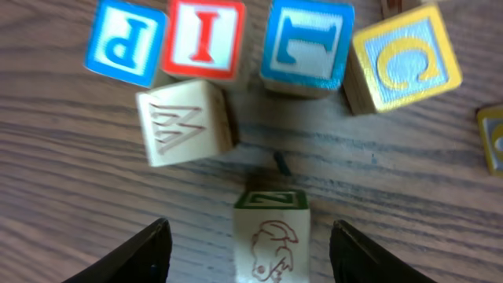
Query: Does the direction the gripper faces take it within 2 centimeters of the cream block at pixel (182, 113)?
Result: No
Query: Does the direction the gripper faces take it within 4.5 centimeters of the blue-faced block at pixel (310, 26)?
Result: No
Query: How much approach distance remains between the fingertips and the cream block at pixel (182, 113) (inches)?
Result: 0.8
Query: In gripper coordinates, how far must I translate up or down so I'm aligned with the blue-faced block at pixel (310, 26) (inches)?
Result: up 2.8
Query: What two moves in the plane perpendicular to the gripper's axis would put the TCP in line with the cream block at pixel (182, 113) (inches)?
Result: left 1.0; up 1.6
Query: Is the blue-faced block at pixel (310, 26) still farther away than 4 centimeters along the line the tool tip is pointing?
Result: No
